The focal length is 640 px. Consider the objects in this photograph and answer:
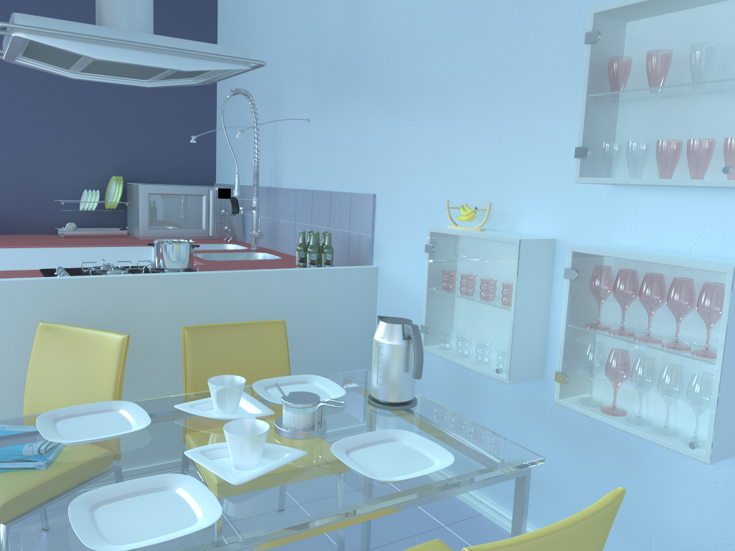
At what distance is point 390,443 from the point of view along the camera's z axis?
141 centimetres

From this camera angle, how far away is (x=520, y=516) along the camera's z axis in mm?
1434

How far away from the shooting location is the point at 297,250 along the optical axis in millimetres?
2908

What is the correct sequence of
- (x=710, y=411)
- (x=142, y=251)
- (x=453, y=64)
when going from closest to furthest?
(x=710, y=411) → (x=453, y=64) → (x=142, y=251)

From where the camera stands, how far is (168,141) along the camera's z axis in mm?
4416

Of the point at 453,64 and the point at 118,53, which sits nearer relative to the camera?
the point at 118,53

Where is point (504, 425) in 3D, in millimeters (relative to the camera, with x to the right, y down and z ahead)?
(474, 519, 2207)

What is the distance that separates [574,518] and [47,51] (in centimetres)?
232

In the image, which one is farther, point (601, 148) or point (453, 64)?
point (453, 64)

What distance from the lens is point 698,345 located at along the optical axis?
1443 millimetres

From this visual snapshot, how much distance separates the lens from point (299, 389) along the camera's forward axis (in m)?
1.75

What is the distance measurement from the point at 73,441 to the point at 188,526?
16.8 inches

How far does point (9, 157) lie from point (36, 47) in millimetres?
1934

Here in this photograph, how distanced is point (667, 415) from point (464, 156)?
3.86 ft

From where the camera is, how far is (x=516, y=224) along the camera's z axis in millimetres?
2122

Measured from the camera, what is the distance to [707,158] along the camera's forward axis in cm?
141

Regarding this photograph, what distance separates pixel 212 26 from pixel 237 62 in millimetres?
2349

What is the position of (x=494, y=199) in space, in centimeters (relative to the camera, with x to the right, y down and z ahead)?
(44, -27, 221)

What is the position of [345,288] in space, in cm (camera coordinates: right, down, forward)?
(-10, 5, 277)

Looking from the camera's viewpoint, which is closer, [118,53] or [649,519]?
[649,519]

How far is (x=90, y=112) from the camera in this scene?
4129 millimetres

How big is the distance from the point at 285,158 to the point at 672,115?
247cm

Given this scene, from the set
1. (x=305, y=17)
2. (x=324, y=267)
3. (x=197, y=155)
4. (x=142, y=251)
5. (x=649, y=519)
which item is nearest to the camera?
(x=649, y=519)
